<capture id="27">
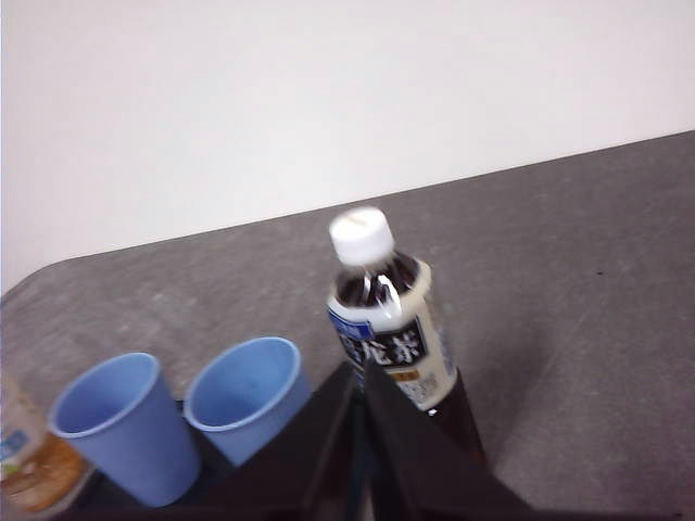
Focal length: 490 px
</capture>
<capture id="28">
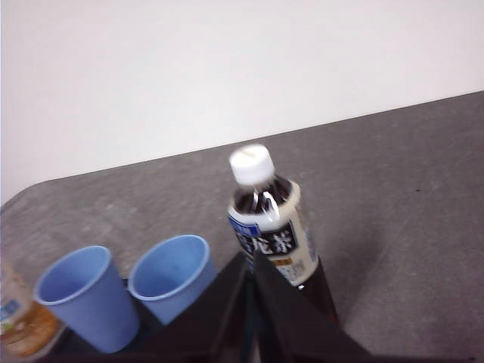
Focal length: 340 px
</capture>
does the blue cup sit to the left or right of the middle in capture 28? Left
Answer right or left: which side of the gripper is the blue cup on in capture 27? Left
